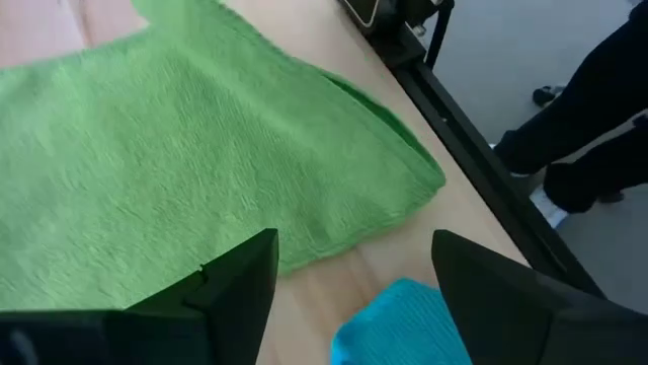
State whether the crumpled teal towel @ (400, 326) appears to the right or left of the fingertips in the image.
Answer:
right
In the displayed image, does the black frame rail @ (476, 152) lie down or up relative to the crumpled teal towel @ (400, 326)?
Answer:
up
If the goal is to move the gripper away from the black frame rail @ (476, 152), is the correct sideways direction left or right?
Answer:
left
